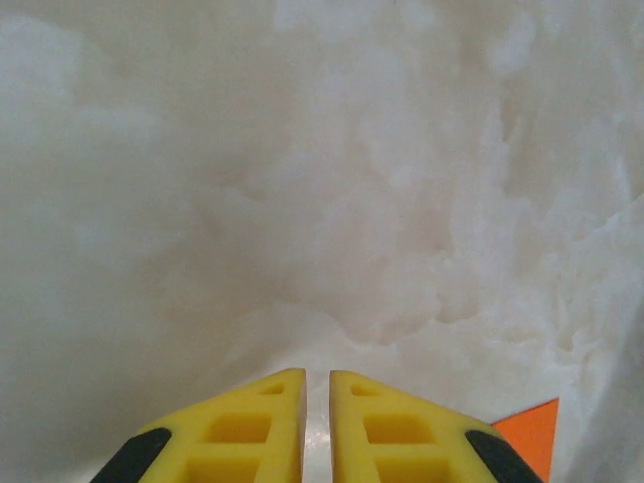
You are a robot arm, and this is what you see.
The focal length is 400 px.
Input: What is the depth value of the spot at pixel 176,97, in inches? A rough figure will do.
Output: approx. 3 in
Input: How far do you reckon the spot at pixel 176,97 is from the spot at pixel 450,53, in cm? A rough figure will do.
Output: approx. 8 cm
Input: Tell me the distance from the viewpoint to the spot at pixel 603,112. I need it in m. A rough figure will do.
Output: approx. 0.16 m
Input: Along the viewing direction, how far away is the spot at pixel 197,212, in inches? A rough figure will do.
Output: approx. 3 in
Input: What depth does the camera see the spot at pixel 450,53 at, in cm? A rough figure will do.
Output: approx. 12 cm
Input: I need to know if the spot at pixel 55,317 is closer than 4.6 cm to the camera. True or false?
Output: false
